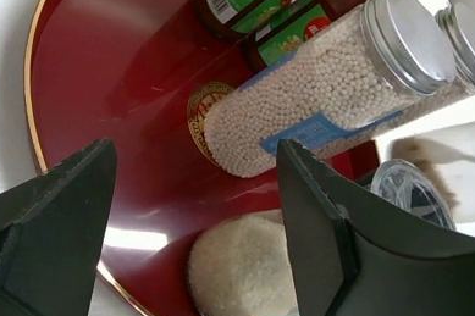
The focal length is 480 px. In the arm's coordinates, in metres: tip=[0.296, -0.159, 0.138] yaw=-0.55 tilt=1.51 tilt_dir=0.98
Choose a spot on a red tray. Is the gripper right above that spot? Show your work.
Red tray: pixel (125, 66)
Spot straight below the gripper: (41, 248)
Gap right in the image: about 0.027 m
Gap up in the image: about 0.122 m
Image right, in the arm's axes = (cos(yaw), sin(yaw)) = (cos(-0.55), sin(-0.55)) = (0.853, -0.523)
Image up, in the arm's axes = (-sin(yaw), cos(yaw)) = (0.523, 0.853)
Move = gap right * image right + gap up * image up = 0.027 * (0.853, -0.523) + 0.122 * (0.523, 0.853) = (0.087, 0.090) m
New position = tip + move = (0.296, -0.159) + (0.087, 0.090) = (0.383, -0.069) m
Distance to move = sqrt(0.087^2 + 0.090^2) = 0.125 m
Lined up (within 0.02 m)? 0.125 >= 0.02, so no
